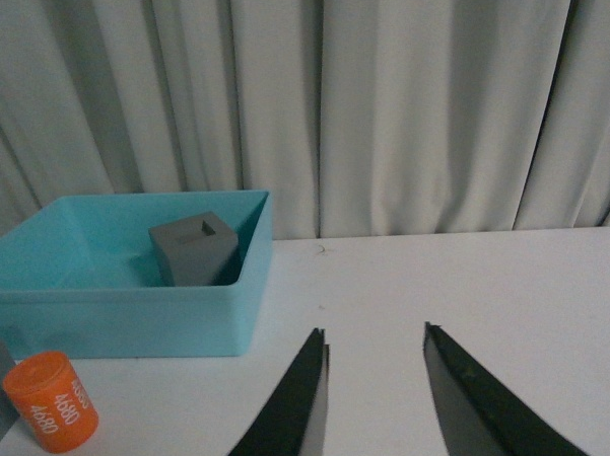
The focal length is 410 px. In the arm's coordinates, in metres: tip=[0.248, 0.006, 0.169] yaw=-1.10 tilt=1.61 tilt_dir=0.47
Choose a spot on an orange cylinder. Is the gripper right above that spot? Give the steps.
Orange cylinder: pixel (44, 387)
Spot straight below the gripper: below the image
Error right in the image: about -0.237 m
Error up in the image: about 0.149 m
Image right, in the arm's axes = (cos(yaw), sin(yaw)) = (cos(-1.10), sin(-1.10)) = (0.454, -0.891)
Image up, in the arm's axes = (-sin(yaw), cos(yaw)) = (0.891, 0.454)
Move = error right * image right + error up * image up = -0.237 * (0.454, -0.891) + 0.149 * (0.891, 0.454) = (0.025, 0.279) m
Target = tip + move = (0.248, 0.006) + (0.025, 0.279) = (0.273, 0.285) m
Length of the move = sqrt(0.025^2 + 0.279^2) = 0.280 m
Lined up (within 0.02 m)? 0.280 >= 0.02, so no
